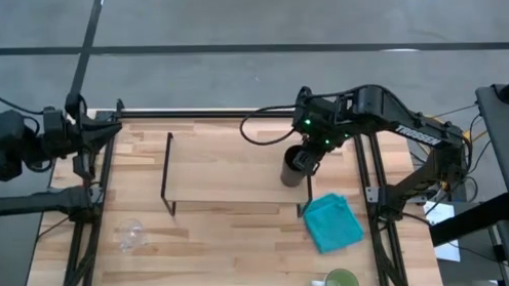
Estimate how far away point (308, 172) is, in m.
0.725
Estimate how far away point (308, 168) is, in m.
0.717
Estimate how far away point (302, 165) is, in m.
0.718
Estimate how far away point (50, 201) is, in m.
0.878
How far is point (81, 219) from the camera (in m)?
0.950
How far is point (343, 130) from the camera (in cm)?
64.0
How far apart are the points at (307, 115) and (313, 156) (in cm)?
13.0
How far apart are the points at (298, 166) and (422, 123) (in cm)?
25.3
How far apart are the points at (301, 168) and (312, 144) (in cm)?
6.5
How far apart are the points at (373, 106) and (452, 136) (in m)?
0.177
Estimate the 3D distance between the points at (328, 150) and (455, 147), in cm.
23.4
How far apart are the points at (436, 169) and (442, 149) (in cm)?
8.3
